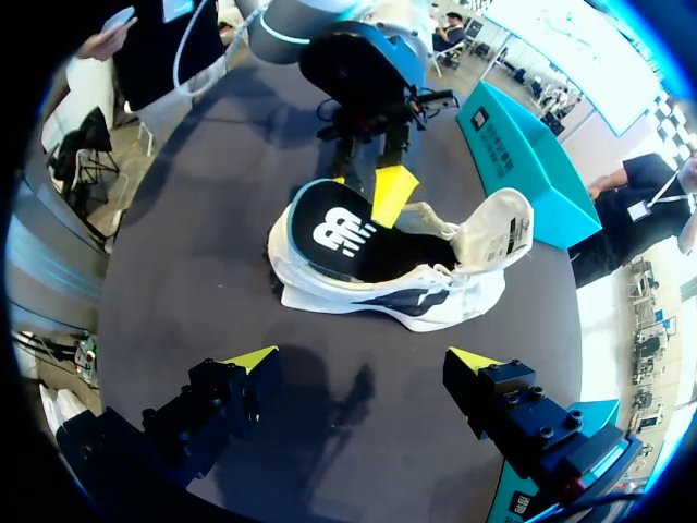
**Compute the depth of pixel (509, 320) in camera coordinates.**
It's roughly 0.313 m from the lens.

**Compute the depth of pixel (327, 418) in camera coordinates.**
It's roughly 0.210 m from the lens.

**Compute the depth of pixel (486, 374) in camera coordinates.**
It's roughly 0.067 m from the lens.

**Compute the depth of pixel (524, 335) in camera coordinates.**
It's roughly 0.313 m from the lens.

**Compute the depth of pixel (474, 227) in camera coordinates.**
It's roughly 0.189 m from the lens.

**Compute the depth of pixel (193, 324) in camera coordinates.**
It's roughly 0.203 m from the lens.

